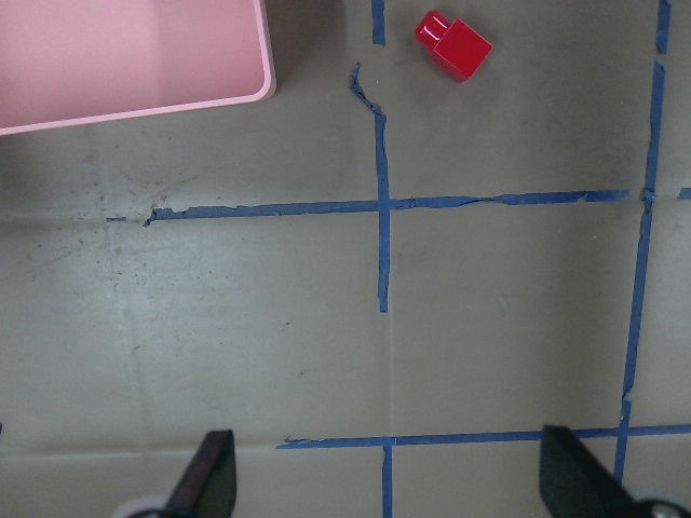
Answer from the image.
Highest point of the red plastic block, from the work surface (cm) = 3.2
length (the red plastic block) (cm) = 5.7
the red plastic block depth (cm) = 39.1
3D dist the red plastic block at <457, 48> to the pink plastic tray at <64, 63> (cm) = 32.4
